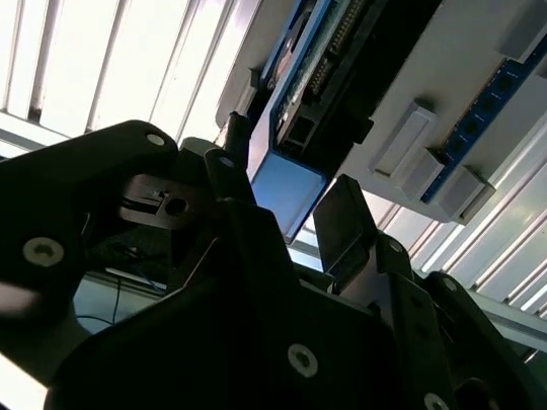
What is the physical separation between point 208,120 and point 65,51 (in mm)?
104

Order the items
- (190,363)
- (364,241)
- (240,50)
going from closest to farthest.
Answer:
(190,363) → (364,241) → (240,50)

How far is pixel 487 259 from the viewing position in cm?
36.0

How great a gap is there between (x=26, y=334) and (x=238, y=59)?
0.748ft

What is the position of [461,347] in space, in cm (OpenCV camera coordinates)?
(4.8, 3.6, 10.4)

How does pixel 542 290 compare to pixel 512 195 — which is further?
pixel 542 290

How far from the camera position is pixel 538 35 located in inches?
9.18

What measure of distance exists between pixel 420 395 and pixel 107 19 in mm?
265

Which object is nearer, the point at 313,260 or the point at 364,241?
the point at 364,241

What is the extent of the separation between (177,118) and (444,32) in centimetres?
18.5

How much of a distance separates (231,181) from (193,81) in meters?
0.183

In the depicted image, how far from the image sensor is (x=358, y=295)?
112 mm

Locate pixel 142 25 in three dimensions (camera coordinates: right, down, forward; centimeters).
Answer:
(-8.4, -11.4, 24.8)

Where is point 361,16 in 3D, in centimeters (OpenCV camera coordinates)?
(2.4, -5.2, 11.1)

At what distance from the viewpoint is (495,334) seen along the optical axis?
0.107 meters

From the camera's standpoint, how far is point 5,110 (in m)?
0.276

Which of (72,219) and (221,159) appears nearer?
(72,219)

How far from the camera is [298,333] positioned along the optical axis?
71 mm

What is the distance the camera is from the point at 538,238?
348 millimetres

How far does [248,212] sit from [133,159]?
1.22 inches

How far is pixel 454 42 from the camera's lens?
0.255 metres

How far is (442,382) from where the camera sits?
0.254 ft

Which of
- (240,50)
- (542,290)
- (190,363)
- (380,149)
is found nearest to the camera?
(190,363)
